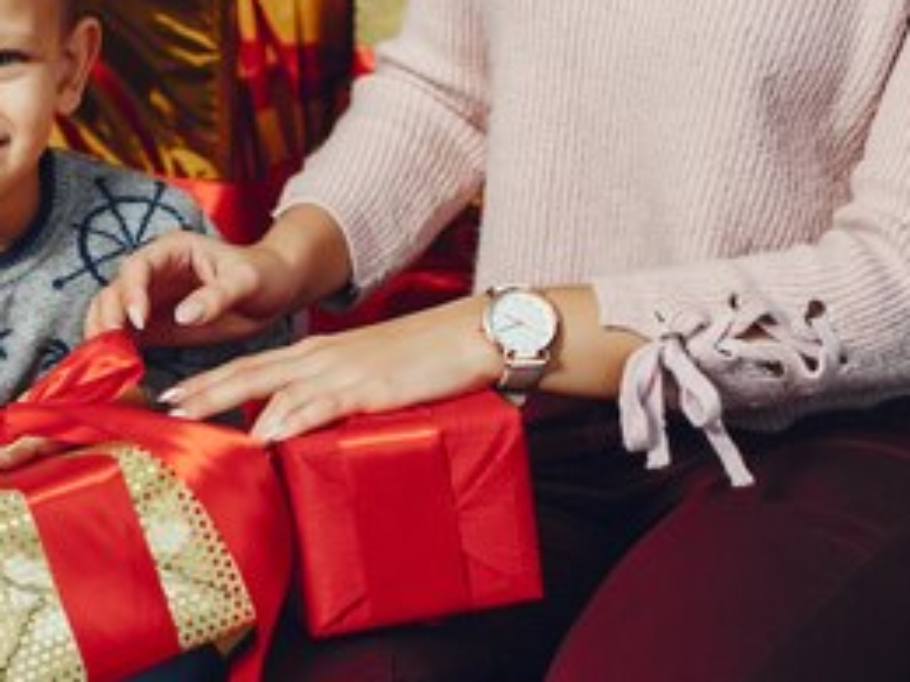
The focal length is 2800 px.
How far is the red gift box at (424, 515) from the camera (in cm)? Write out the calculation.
Edge pixels: (292, 533), (533, 493)
Physical span ~ 15.5 cm
Apparent span = sqrt((533 - 292)**2 + (533 - 493)**2) = 244 px
Depth = focal length * physical span / apparent span = 2800 * 15.5 / 244 = 177.9 cm
